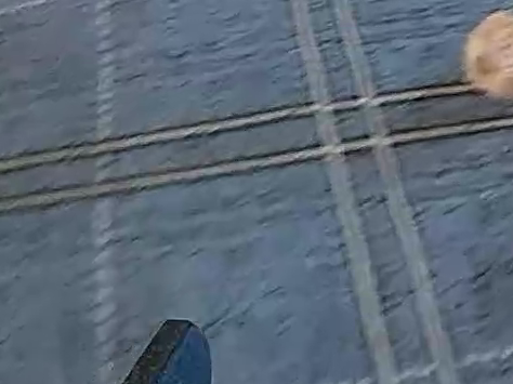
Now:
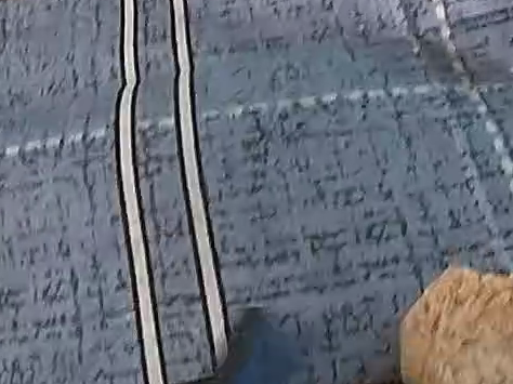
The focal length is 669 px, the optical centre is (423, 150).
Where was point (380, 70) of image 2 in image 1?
out of view
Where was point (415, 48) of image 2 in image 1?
out of view
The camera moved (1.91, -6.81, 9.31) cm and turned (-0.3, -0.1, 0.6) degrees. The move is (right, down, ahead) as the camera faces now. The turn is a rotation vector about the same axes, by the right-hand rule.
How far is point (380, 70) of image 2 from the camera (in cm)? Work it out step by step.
In image 1: out of view, so can't triangulate
Depth by eye ~ 16.4 cm
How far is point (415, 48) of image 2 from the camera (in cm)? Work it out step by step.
In image 1: out of view, so can't triangulate
Depth by eye ~ 17.1 cm
